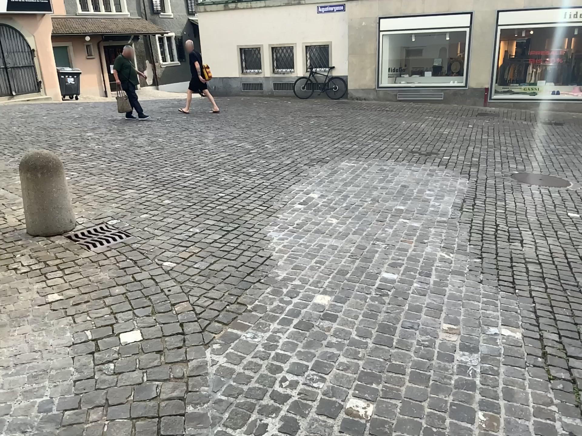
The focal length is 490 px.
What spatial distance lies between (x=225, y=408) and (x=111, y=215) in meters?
2.94

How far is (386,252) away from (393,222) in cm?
78

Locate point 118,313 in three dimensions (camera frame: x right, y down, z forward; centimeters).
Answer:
(-98, 56, 284)

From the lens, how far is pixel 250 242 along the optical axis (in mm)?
3963

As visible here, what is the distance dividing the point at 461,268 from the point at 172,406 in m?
2.46

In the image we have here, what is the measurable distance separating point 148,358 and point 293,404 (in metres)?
0.79

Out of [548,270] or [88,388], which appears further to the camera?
[548,270]

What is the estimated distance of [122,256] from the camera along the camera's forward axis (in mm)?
3654

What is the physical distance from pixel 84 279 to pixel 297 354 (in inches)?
65.0

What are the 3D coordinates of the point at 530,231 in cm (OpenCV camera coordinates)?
(232, 13, 462)

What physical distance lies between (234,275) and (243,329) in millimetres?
718

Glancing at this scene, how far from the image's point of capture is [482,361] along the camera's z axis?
251 centimetres

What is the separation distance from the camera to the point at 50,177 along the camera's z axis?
13.0 ft

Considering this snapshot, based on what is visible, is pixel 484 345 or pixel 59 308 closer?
pixel 484 345

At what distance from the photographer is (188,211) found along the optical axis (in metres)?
4.71

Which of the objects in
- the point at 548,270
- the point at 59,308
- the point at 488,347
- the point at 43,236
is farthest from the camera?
the point at 43,236

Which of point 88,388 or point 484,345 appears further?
point 484,345

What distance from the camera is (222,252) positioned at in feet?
12.3

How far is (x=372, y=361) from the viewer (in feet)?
8.14

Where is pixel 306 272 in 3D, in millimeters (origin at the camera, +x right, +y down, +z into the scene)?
(149, 387, 3455)

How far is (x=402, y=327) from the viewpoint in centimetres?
281

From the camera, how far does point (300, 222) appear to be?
4516 mm

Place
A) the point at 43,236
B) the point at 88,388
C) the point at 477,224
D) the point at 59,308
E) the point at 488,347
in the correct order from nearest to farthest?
the point at 88,388, the point at 488,347, the point at 59,308, the point at 43,236, the point at 477,224
